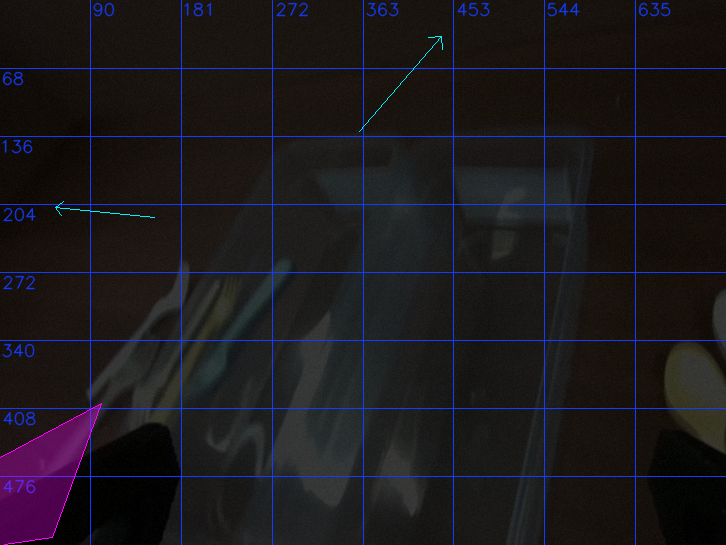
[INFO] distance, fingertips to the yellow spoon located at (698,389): 26.0cm.
